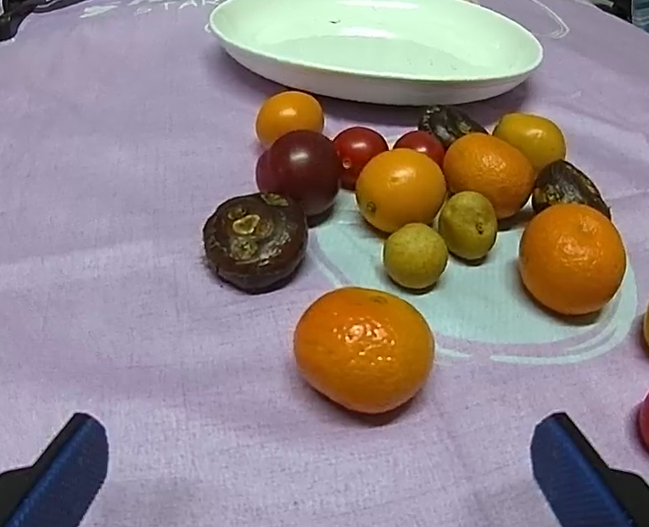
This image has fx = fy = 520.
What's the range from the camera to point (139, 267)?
around 8.1 inches
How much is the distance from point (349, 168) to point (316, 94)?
around 4.2 inches
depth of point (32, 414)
around 5.9 inches
